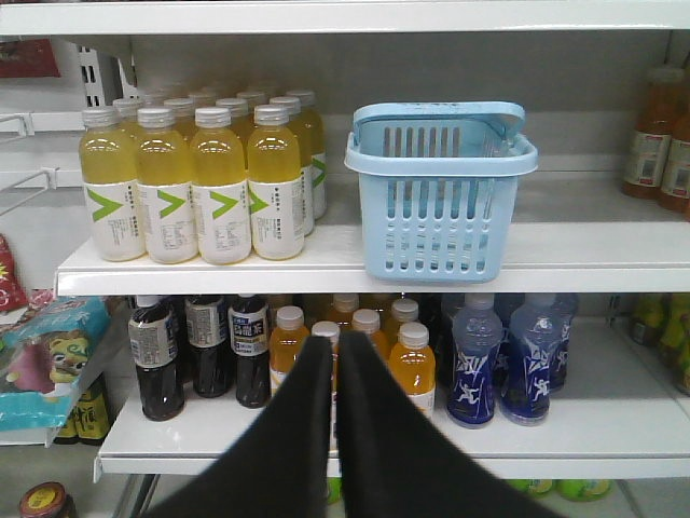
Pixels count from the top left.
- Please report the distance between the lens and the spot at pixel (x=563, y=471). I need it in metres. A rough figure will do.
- The spot at pixel (x=563, y=471) has a depth from the camera of 0.75m.
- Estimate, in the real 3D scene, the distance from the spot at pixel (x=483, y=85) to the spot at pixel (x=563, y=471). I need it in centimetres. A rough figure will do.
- The real-world distance between the spot at pixel (x=483, y=85) and the spot at pixel (x=563, y=471) is approximately 60cm.
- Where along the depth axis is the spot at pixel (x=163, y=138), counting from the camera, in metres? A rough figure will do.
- In this image, the depth of the spot at pixel (x=163, y=138) is roughly 0.60m.
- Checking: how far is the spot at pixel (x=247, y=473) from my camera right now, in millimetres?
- The spot at pixel (x=247, y=473) sits 67mm from the camera.
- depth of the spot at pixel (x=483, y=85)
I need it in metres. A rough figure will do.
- Measured from the camera, the spot at pixel (x=483, y=85) is 0.89m away.
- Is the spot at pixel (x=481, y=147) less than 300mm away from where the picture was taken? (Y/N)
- N.
